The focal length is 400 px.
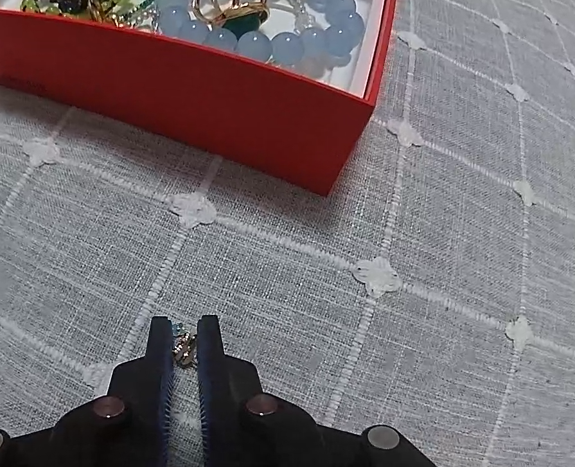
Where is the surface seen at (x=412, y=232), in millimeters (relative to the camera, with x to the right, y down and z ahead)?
(50, 0, 153)

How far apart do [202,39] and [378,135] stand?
0.086 m

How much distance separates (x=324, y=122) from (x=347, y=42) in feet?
0.133

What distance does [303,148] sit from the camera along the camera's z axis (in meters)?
0.131

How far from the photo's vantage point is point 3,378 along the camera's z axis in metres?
0.107

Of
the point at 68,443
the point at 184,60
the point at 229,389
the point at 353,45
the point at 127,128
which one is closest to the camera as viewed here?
the point at 68,443

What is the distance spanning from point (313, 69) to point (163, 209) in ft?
0.246

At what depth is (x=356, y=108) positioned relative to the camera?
0.105 meters

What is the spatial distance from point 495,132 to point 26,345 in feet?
0.771

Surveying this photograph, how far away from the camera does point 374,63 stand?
0.399 ft

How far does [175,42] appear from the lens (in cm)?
10.1

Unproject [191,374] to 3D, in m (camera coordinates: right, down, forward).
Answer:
(-0.030, 0.047, 0.122)

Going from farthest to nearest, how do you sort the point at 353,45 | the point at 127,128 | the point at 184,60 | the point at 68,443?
the point at 127,128 → the point at 353,45 → the point at 184,60 → the point at 68,443

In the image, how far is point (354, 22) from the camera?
13.5 centimetres

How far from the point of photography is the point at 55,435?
0.197 feet

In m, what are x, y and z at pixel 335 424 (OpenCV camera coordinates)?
(0.019, 0.063, 0.122)

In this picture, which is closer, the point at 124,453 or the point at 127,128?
the point at 124,453

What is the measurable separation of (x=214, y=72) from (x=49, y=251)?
89 millimetres

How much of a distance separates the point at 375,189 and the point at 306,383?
79 millimetres

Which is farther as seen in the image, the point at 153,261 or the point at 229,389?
the point at 153,261

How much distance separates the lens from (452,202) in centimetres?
16.2

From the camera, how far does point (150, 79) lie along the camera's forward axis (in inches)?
4.78

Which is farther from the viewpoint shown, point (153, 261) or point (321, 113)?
point (153, 261)
